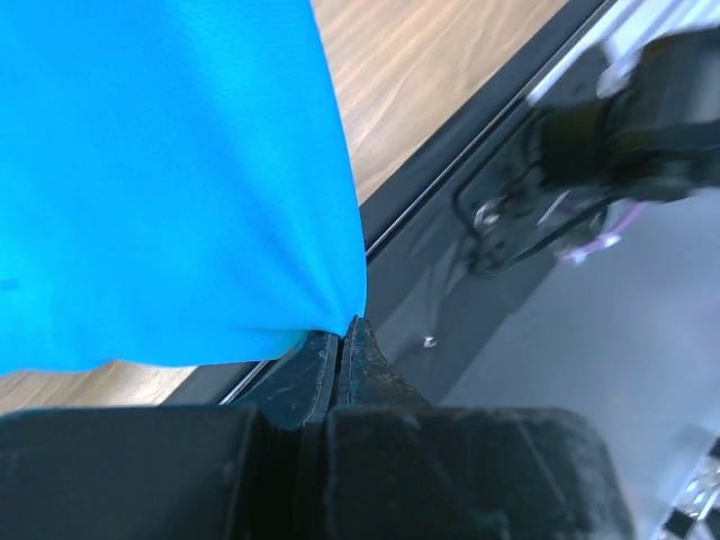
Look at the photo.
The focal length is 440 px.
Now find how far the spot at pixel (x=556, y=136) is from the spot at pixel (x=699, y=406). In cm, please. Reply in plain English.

About 43.3 cm, straight-line.

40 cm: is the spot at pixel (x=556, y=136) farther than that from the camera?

no

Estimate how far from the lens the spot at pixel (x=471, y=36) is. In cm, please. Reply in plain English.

Around 32.8 cm.

